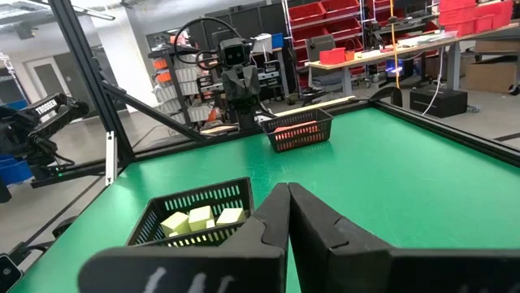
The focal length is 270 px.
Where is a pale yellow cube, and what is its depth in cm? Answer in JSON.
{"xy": [226, 216], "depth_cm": 34.7}
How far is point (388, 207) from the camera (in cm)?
34.7
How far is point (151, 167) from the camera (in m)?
0.68
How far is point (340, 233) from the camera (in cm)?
6.4
